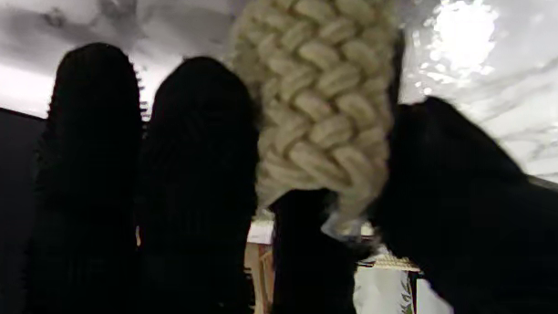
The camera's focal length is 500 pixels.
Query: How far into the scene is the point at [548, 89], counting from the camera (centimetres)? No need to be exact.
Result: about 15 centimetres
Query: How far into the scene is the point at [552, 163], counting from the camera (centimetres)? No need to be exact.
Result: about 23 centimetres
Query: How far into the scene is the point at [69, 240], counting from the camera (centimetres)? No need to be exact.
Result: about 7 centimetres
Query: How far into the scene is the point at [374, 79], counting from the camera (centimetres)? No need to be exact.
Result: about 8 centimetres
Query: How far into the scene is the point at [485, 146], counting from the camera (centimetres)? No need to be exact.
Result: about 8 centimetres
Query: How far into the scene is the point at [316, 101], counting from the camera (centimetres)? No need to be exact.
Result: about 8 centimetres
